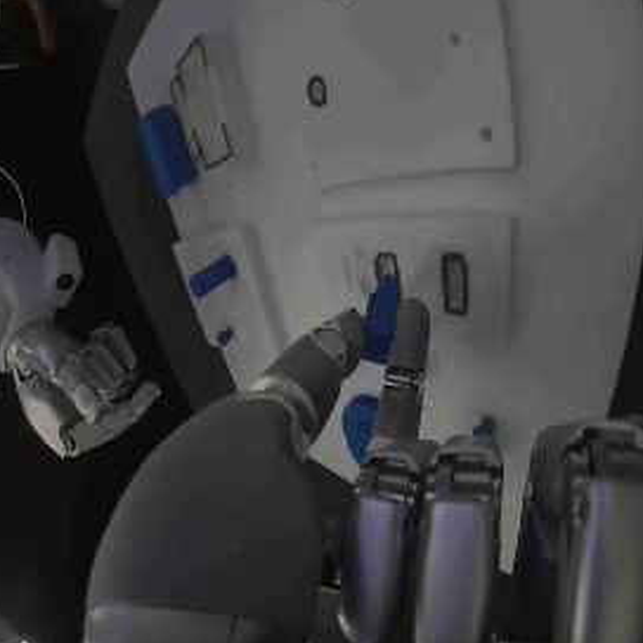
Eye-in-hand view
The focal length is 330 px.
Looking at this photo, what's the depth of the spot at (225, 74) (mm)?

179

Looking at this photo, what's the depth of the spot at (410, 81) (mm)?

116

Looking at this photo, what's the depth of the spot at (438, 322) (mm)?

150

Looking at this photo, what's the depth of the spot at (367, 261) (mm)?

167

